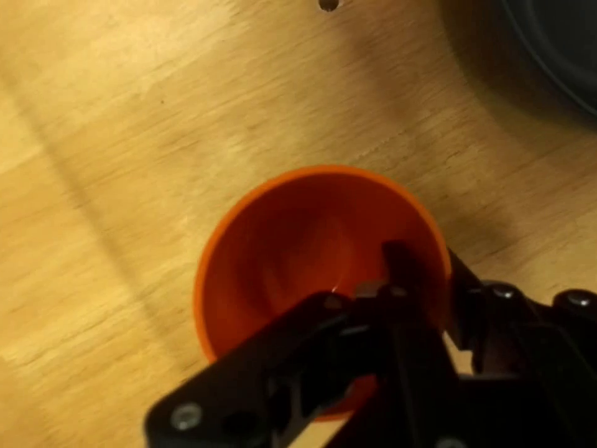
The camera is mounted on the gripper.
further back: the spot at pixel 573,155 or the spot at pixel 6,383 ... the spot at pixel 6,383
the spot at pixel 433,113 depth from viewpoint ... 20.9 cm
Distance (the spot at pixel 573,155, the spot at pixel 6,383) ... 30.0 cm
